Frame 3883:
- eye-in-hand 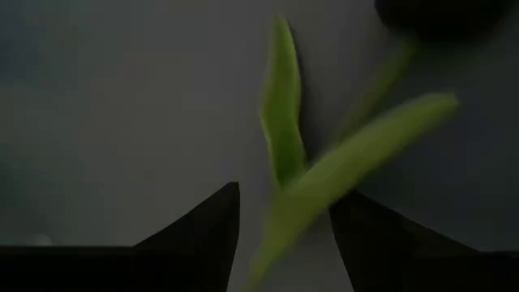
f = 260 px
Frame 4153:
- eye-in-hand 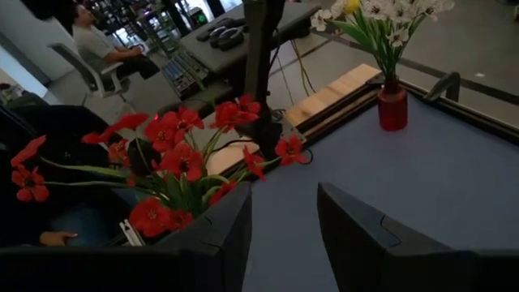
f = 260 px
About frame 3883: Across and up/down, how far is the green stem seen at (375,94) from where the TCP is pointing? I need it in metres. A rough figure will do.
0.03 m to the right and 0.04 m up
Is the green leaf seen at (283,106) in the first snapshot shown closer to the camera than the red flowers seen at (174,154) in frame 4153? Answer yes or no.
yes
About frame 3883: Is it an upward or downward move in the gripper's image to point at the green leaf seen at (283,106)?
up
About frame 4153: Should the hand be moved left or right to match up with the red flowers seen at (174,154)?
left
